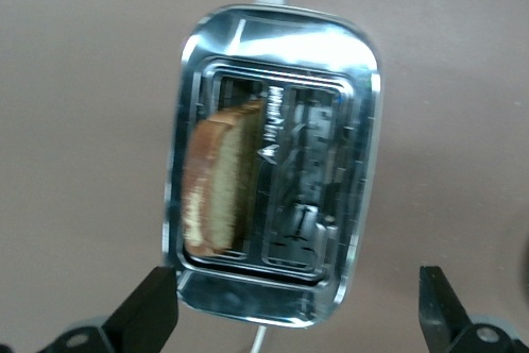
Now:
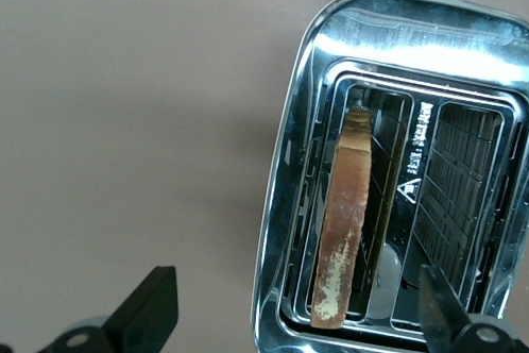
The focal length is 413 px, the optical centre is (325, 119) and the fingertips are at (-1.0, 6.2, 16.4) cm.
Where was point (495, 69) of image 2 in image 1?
[323, 58]
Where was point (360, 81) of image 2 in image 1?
[228, 73]
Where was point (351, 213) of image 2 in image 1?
[201, 164]
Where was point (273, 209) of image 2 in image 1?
[171, 171]
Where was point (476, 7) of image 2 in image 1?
[306, 13]
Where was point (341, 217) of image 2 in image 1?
[194, 167]
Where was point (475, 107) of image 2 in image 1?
[314, 89]
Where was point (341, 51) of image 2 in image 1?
[212, 51]
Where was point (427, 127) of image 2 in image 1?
[278, 105]
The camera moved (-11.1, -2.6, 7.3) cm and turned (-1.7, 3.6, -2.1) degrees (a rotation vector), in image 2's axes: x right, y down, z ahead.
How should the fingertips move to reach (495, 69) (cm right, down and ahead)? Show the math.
Same point in image 1: (323, 58)
Lens distortion: small
With the camera's turn undone = (323, 58) rotated by (1.7, -3.6, 2.1) degrees = (299, 45)
Disparity in x = 299 - 495 = -196 px
Pixels from centre = 299 - 325 = -26 px
Depth = (focal length × move right - pixels from centre × move ahead) / disparity = (413 × (-11.1) - (-26) × 7.3) / (-196) = (-4584.3 - (-189.8)) / (-196) = -4394.5 / (-196) = 22.4 cm
Right of the camera = (x - centre x) × depth / focal length = (495 - 325) × 22.4 / 413 = 9.2 cm
Down from the camera = (y - centre y) × depth / focal length = (69 - 119) × 22.4 / 413 = -2.7 cm
From the fingertips = (right, down, depth) - fingertips = (9.2, -2.7, 22.4) - (-1.0, 6.2, 16.4) = (10.2, -8.9, 6.0) cm
Would the fingertips close on that exact spot? no
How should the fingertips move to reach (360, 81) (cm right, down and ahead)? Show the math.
Same point in image 1: (228, 73)
Lens distortion: small
With the camera's turn undone = (228, 73) rotated by (1.7, -3.6, 2.1) degrees = (202, 56)
Disparity in x = 202 - 360 = -158 px
Pixels from centre = 202 - 325 = -123 px
Depth = (focal length × move right - pixels from centre × move ahead) / disparity = (413 × (-11.1) - (-123) × 7.3) / (-158) = (-4584.3 - (-897.9)) / (-158) = -3686.4 / (-158) = 23.3 cm
Right of the camera = (x - centre x) × depth / focal length = (360 - 325) × 23.3 / 413 = 2.0 cm
Down from the camera = (y - centre y) × depth / focal length = (81 - 119) × 23.3 / 413 = -2.1 cm
From the fingertips = (right, down, depth) - fingertips = (2.0, -2.1, 23.3) - (-1.0, 6.2, 16.4) = (3.0, -8.3, 6.9) cm
Would the fingertips close on that exact spot? no
